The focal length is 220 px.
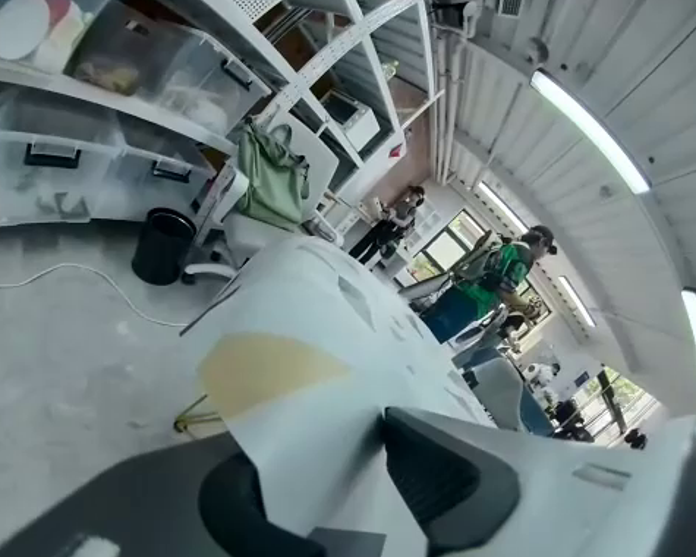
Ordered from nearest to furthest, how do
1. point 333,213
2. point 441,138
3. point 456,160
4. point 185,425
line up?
point 185,425, point 333,213, point 441,138, point 456,160

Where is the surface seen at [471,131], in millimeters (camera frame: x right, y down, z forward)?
(1938, -2449, 3029)

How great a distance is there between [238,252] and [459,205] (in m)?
5.338

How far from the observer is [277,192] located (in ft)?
3.103

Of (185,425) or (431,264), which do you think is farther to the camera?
(431,264)

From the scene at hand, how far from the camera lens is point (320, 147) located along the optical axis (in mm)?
1131

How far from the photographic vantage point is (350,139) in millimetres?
1482

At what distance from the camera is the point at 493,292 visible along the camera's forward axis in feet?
4.257

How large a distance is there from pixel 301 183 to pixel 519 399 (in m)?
1.640

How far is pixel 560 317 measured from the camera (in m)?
3.898

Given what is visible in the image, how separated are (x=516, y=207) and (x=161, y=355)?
16.508 feet

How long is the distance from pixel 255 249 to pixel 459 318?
4.150ft

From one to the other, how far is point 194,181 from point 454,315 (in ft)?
5.286

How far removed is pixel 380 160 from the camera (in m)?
1.928

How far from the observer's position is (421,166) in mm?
4351

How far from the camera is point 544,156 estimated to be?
2056mm

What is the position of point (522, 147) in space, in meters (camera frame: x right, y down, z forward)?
(2.268, -1.828, 2.304)

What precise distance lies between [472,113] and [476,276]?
9.496ft

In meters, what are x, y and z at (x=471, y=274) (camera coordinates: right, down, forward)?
(0.818, -0.039, 1.363)

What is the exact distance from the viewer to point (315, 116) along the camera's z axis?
3.760ft

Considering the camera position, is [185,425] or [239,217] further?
[239,217]

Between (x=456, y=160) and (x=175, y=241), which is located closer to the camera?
(x=175, y=241)

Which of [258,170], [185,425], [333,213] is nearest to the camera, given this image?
[185,425]
